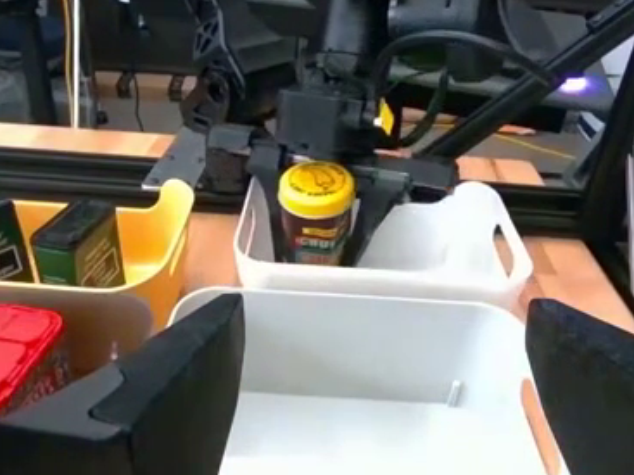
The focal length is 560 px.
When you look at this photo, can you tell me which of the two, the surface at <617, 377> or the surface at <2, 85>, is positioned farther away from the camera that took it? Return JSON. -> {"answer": "surface at <2, 85>"}
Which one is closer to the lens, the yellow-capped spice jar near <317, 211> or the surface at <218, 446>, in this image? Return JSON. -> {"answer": "surface at <218, 446>"}
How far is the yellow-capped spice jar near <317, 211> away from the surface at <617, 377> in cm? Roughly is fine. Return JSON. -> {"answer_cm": 28}
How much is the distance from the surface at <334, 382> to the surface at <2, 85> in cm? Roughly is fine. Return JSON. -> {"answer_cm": 290}
